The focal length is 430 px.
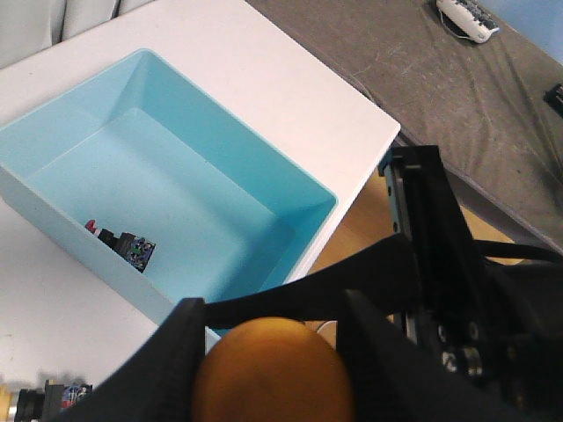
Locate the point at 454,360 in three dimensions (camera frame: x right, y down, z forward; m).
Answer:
(0.054, 0.053, 0.137)

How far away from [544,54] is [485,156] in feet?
1.921

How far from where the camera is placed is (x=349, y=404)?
0.097 m

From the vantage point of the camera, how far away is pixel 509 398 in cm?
11.8

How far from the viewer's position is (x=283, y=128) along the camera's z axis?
2.268ft

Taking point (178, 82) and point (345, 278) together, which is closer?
point (345, 278)

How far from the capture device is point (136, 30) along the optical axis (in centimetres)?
65.8

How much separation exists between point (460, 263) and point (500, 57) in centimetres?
116.2

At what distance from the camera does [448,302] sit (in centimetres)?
14.1

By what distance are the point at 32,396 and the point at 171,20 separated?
1.823 ft

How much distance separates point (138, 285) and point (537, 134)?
3.121ft

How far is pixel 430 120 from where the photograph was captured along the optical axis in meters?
0.871

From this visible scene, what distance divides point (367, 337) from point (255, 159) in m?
0.484

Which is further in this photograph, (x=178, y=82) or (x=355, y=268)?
(x=178, y=82)

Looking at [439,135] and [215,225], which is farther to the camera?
[439,135]

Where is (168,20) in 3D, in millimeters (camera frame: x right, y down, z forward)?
(-181, -273, 693)

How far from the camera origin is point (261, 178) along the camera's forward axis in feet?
1.891

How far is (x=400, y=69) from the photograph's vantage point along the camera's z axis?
3.014 feet

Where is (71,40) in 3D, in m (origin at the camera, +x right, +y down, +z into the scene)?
(-0.289, -0.209, 0.598)

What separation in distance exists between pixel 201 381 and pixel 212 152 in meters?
0.505

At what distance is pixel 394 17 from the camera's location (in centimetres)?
101.4

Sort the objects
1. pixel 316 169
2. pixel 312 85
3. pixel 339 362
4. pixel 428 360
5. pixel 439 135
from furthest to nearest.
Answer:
1. pixel 439 135
2. pixel 312 85
3. pixel 316 169
4. pixel 339 362
5. pixel 428 360

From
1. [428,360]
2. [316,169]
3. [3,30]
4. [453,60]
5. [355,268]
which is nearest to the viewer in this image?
[428,360]
